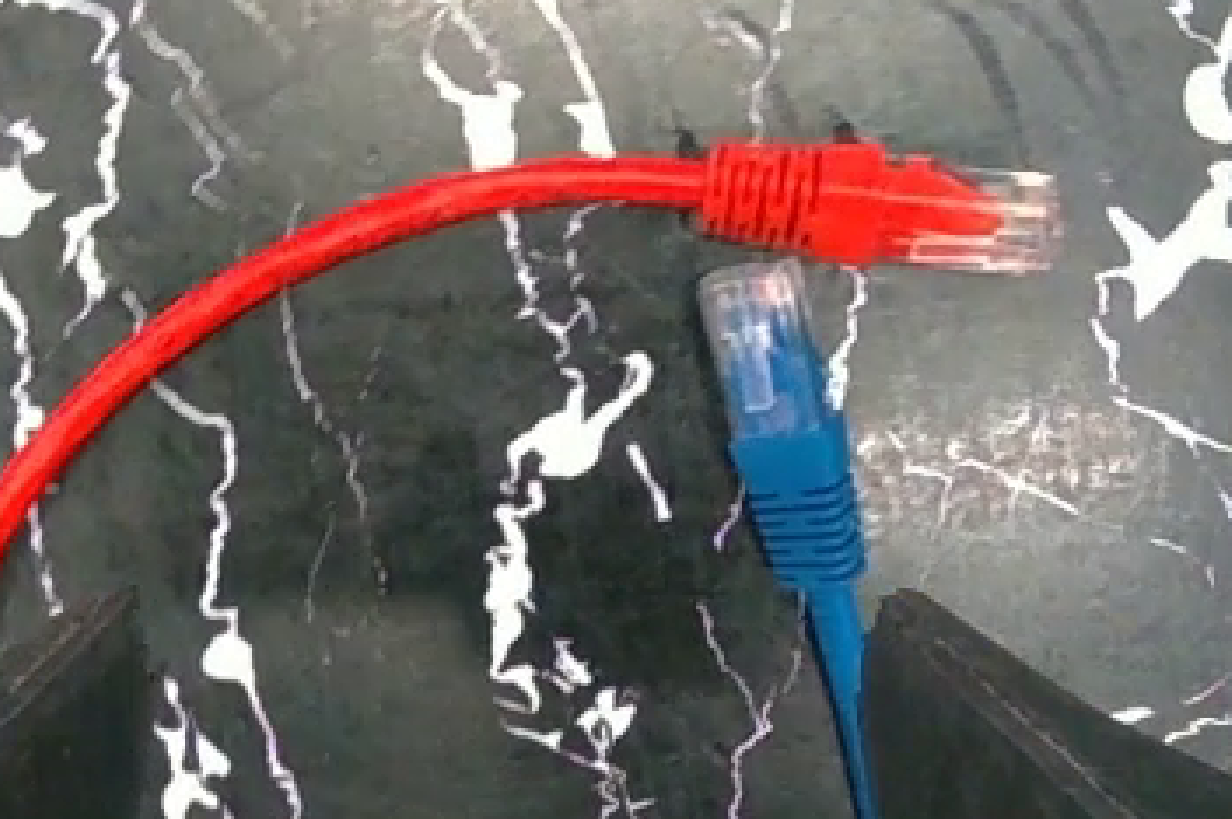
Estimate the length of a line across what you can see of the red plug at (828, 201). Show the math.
Actual size: about 4.2 cm
Edges: (705, 195), (1058, 213)
Size in the image = sqrt((1058 - 705)^2 + (213 - 195)^2) = 353 px
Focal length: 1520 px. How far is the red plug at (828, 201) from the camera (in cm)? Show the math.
Depth = focal length * actual size / size in the image = 1520 * 4.2 / 353 = 18.1 cm
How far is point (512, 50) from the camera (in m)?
0.194
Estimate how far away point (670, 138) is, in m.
0.195
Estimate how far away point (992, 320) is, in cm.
19.8
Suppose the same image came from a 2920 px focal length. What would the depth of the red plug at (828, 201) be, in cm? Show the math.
Depth = focal length * actual size / size in the image = 2920 * 4.2 / 353 = 34.7 cm
